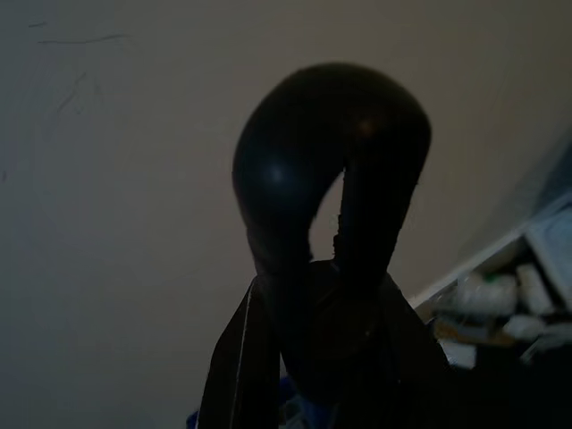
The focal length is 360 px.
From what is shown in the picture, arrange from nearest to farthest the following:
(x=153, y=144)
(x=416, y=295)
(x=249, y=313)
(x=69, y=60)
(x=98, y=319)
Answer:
(x=249, y=313) → (x=69, y=60) → (x=153, y=144) → (x=98, y=319) → (x=416, y=295)

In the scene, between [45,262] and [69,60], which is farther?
[45,262]

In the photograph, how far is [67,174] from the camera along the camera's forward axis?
0.25 metres

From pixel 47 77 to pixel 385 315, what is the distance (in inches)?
8.79

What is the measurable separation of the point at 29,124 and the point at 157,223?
11.5 centimetres

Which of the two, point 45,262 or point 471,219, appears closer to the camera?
point 45,262

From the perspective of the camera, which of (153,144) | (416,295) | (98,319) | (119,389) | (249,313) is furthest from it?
(416,295)

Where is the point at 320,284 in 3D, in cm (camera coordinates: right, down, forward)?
(0.7, 1.5, 7.3)

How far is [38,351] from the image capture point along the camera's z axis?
35.9cm

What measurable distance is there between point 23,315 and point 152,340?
12.9 cm

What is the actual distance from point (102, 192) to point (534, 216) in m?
0.56

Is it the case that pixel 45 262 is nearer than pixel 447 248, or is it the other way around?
pixel 45 262

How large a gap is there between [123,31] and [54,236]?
0.17 meters

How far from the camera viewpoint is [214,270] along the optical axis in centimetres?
36.2

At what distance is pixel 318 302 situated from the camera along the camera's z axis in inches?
2.84

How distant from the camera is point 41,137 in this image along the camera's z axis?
22.5 centimetres

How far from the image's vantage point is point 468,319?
57.0cm

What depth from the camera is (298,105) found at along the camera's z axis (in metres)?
0.06

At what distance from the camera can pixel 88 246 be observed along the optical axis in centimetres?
29.3

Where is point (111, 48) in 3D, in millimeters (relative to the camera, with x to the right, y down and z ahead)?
(-99, -91, 205)

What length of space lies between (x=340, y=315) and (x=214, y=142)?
0.710 feet

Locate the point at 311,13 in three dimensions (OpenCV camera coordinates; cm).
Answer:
(1.6, -12.6, 23.2)

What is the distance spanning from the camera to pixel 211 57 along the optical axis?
22.8 cm
